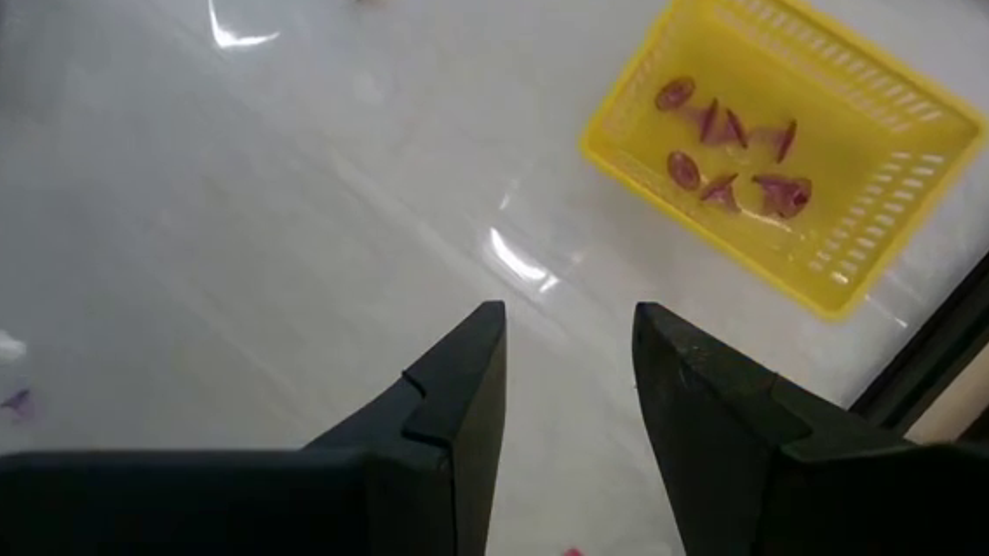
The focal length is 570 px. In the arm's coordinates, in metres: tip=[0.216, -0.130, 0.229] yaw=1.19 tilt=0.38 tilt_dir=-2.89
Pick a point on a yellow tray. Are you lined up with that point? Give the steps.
Yellow tray: at (881, 215)
Going straight down, the gripper lands at: (638, 254)
Error right in the image ~ 0.121 m
Error up in the image ~ 0.025 m
Image right, in the arm's axes = (cos(yaw), sin(yaw)) = (cos(1.19), sin(1.19)) = (0.372, 0.928)
Image up, in the arm's axes = (-sin(yaw), cos(yaw)) = (-0.928, 0.372)
Move = error right * image right + error up * image up = 0.121 * (0.372, 0.928) + 0.025 * (-0.928, 0.372) = (0.022, 0.122) m
Goal = tip + move = (0.216, -0.130) + (0.022, 0.122) = (0.238, -0.008) m
Distance to move = sqrt(0.022**2 + 0.122**2) = 0.124 m
Lined up (within 0.02 m)? 0.124 >= 0.02, so no
